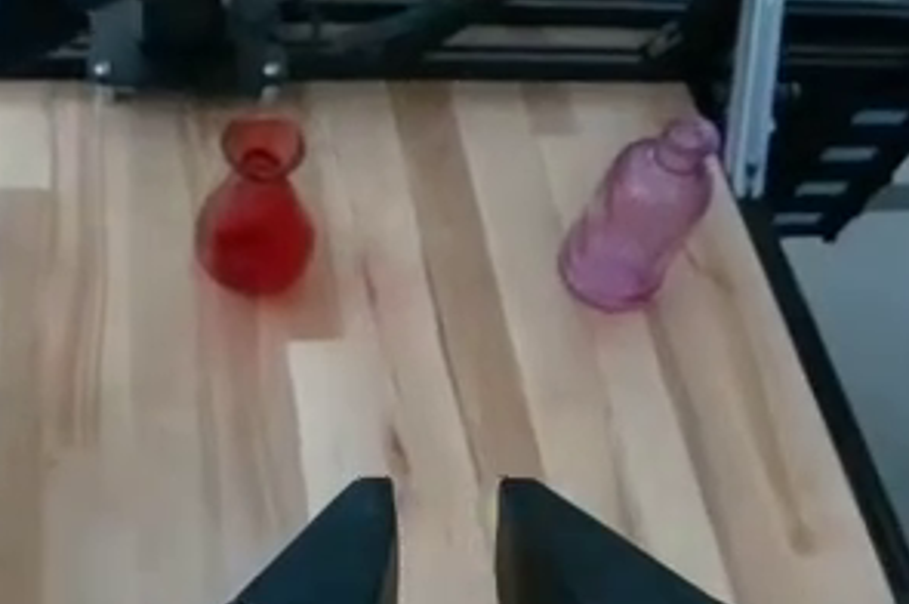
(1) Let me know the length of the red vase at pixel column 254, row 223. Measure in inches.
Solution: About 4 inches, I think.
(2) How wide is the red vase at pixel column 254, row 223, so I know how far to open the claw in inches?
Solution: I'd say 2 inches.
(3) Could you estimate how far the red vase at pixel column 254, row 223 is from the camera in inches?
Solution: 21 inches or so.
